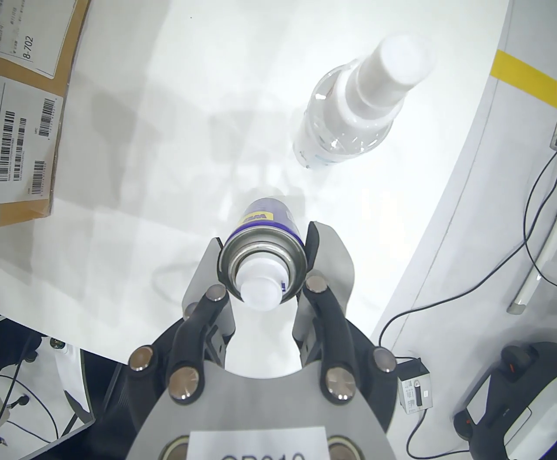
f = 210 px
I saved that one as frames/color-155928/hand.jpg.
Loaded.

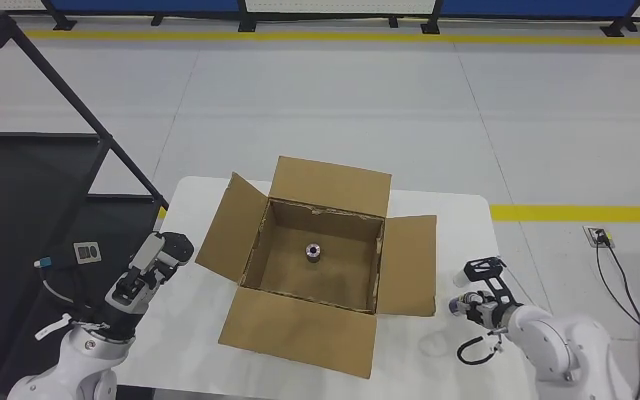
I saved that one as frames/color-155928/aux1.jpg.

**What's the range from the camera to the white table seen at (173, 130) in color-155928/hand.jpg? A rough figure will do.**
Approximately 19 cm.

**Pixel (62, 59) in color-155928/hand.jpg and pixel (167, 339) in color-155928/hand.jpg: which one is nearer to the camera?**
It looks like pixel (167, 339) in color-155928/hand.jpg is nearer.

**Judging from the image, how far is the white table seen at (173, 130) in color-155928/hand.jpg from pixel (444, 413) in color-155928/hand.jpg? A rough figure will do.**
Roughly 158 cm.

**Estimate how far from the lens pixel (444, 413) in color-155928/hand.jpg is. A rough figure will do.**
The camera is 97 cm from pixel (444, 413) in color-155928/hand.jpg.

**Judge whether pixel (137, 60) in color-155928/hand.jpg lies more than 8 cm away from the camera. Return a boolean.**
True

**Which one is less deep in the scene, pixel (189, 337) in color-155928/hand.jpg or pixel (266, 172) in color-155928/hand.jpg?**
That would be pixel (189, 337) in color-155928/hand.jpg.

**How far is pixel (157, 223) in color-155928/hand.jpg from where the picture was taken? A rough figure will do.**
The camera is 21 cm from pixel (157, 223) in color-155928/hand.jpg.

